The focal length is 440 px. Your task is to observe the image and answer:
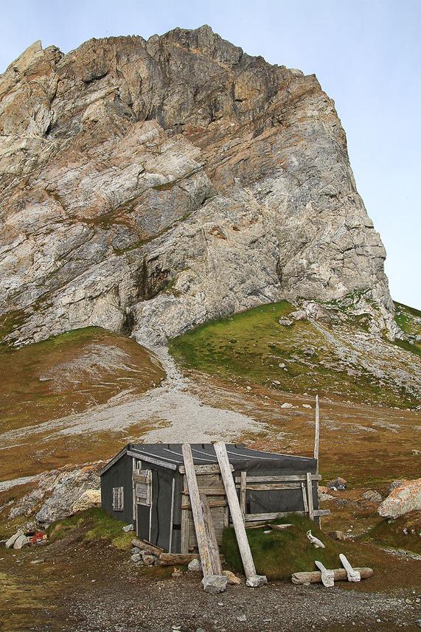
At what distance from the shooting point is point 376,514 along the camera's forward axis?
26.4m

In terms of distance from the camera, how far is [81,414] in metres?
68.3

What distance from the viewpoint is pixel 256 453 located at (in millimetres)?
24250

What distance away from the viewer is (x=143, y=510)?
2048 cm

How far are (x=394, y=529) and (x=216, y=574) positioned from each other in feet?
36.9

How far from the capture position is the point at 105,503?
84.2 feet

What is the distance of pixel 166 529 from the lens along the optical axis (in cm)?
1827

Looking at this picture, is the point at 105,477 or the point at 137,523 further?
the point at 105,477

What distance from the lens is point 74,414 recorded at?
68.7 metres

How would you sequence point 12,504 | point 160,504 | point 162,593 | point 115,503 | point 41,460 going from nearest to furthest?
point 162,593, point 160,504, point 115,503, point 12,504, point 41,460

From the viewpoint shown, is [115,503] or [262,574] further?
[115,503]

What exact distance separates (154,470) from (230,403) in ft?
178

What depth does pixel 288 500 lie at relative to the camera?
66.8 feet

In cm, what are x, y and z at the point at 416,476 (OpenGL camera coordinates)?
(1668, -1297, -3538)

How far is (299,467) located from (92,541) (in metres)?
10.8

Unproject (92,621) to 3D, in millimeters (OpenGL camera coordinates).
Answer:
(-3356, -8684, -12414)

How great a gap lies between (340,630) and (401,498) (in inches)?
496

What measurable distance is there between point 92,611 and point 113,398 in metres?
64.2

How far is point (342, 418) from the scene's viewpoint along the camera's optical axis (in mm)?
66688

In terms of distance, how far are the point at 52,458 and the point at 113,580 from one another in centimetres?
3521

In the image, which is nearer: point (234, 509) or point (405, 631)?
point (405, 631)

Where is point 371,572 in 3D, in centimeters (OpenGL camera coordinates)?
(613, -978, -1664)

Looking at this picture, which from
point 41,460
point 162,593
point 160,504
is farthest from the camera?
point 41,460
